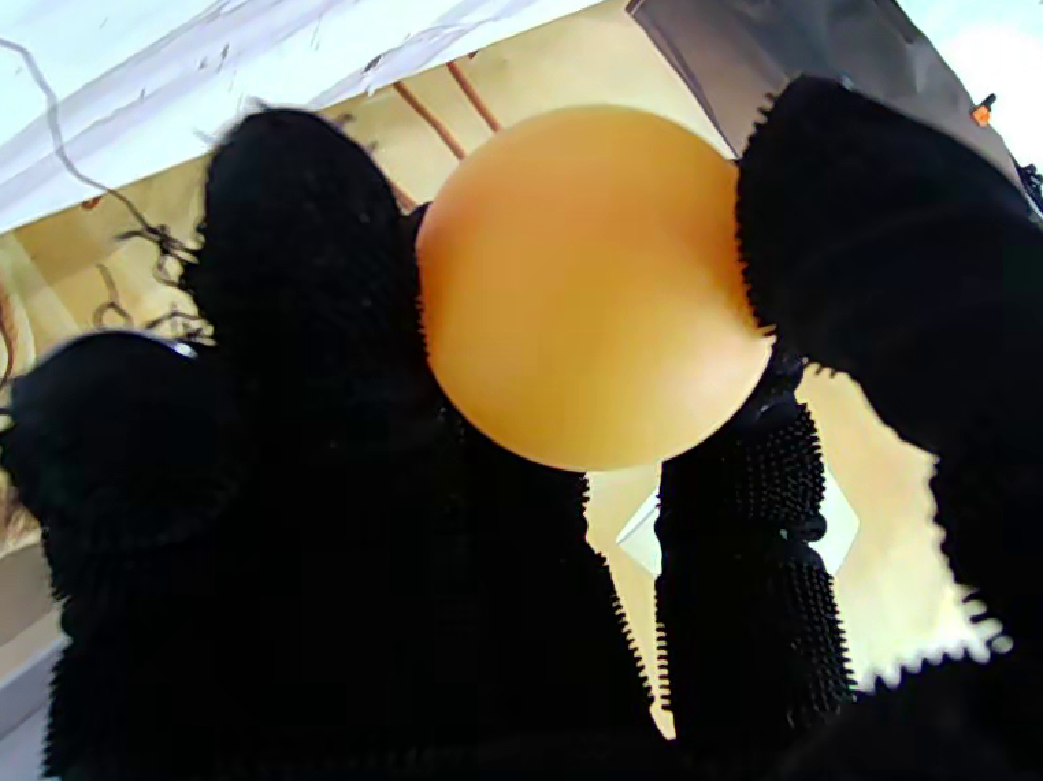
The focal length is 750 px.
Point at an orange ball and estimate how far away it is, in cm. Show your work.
Position in the image: (598, 348)
Edges: (423, 321), (738, 261)
Apparent span = sqrt((738 - 423)^2 + (321 - 261)^2) = 321 px
Physical span ≈ 3.9 cm
Depth = focal length * physical span / apparent span = 750 * 3.9 / 321 = 9.1 cm
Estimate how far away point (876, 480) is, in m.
0.734
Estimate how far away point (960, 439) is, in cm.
6.2
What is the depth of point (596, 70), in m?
0.781
